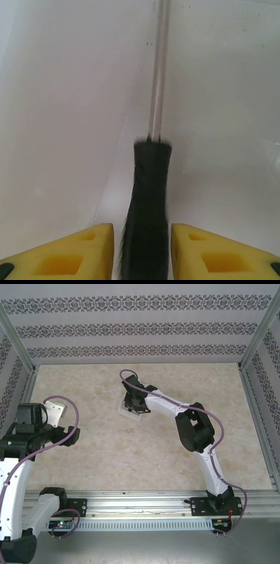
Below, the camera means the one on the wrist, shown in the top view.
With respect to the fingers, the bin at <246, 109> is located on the right.
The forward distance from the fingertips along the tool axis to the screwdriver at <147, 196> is 1 cm.
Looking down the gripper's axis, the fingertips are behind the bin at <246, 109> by 4 cm.
